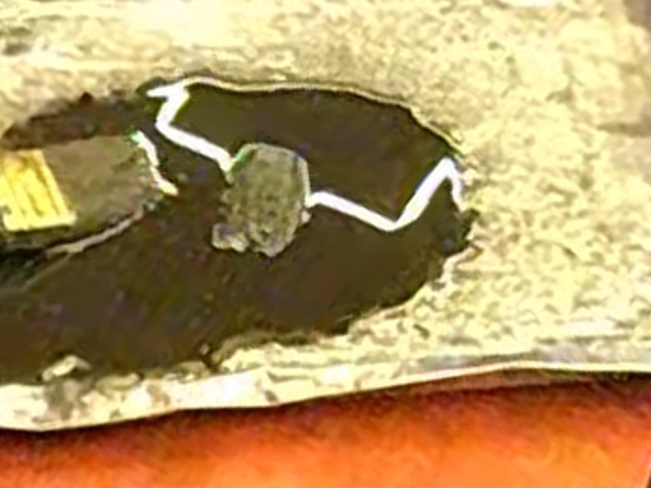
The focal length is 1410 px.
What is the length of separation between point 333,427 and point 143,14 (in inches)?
9.44

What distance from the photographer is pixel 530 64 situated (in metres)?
0.64

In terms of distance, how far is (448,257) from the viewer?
1.927ft

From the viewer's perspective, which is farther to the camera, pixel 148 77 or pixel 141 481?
pixel 148 77

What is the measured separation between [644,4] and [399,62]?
0.12 metres

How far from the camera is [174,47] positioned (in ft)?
2.15

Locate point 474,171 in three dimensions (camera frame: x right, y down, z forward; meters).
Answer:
(0.064, -0.032, 0.613)

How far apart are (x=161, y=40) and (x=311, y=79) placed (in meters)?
0.07

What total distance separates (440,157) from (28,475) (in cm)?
22.3

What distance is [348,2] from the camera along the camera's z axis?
670 millimetres

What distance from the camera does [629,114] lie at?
0.61 meters

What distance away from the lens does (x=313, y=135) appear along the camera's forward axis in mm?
629

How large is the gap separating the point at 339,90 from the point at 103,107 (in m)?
0.11

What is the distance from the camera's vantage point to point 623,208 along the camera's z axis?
58.2 cm

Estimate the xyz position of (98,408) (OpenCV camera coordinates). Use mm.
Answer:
(-81, 58, 501)

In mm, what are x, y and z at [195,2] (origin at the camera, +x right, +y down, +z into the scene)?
(-63, -116, 671)

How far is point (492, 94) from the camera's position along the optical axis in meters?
0.64

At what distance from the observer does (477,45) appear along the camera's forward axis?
653 millimetres

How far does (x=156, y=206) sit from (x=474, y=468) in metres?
0.18
